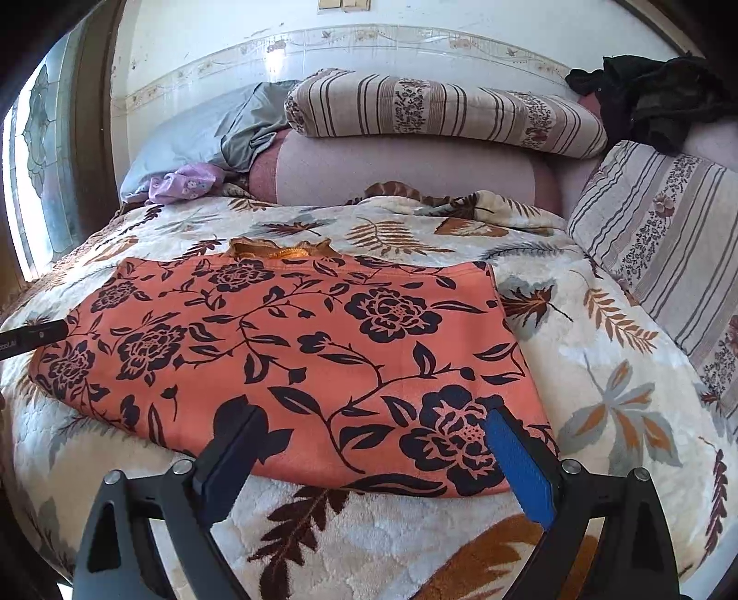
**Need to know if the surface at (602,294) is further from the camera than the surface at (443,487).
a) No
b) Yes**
b

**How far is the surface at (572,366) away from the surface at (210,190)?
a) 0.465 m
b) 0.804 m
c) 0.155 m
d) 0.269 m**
b

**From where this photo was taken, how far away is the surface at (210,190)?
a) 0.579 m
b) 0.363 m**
a

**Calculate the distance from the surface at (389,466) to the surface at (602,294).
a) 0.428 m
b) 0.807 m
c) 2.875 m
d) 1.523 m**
a

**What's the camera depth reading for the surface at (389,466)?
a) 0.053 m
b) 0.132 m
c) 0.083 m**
b

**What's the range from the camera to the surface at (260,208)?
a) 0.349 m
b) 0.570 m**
b

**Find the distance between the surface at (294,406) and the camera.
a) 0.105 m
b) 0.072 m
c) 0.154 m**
c

